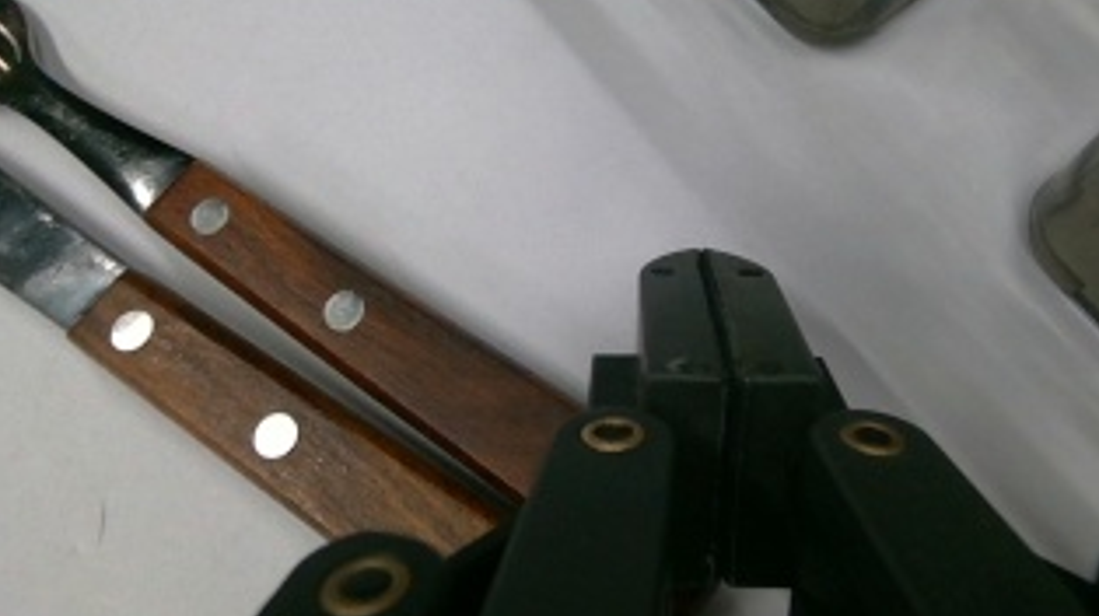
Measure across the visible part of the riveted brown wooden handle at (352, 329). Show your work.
Physical span ≈ 1.3 cm
Opposite edges: (330, 361), (385, 284)
Apparent span = √((385 - 330)² + (361 - 284)²) = 95 px
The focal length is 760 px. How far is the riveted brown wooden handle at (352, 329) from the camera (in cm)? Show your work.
Distance from the camera = focal length × physical span / apparent span = 760 × 1.3 / 95 = 10.4 cm
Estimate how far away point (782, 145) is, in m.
0.121
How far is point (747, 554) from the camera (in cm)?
7.4
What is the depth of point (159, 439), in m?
0.110
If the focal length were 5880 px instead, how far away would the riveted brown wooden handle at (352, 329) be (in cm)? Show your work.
Distance from the camera = focal length × physical span / apparent span = 5880 × 1.3 / 95 = 80.5 cm
